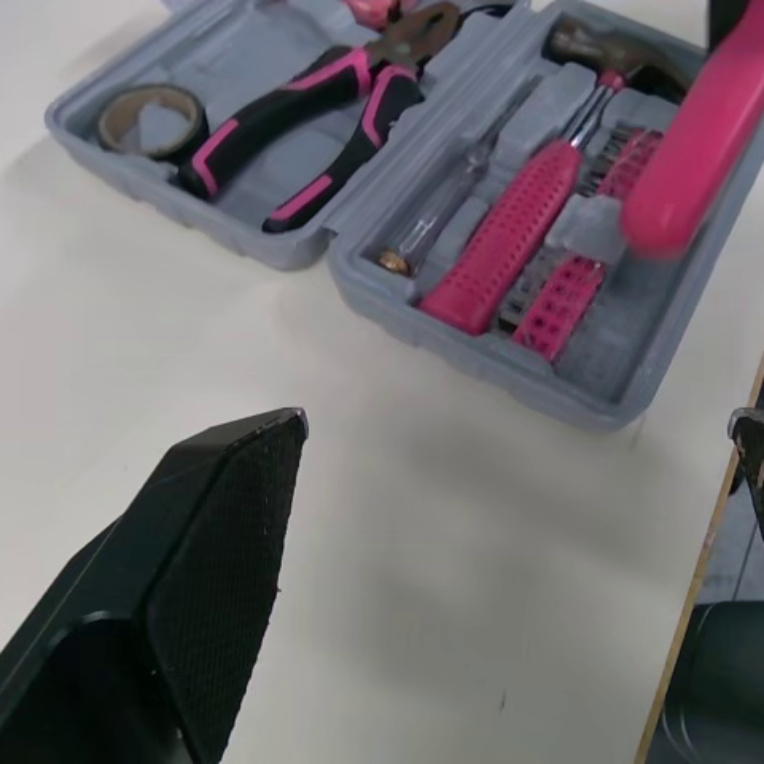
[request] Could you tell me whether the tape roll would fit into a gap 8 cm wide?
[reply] yes
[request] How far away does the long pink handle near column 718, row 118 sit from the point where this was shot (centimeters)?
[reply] 16.3
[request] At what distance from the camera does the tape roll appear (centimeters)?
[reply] 24.9
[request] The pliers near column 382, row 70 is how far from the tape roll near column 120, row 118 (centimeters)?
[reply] 10.8
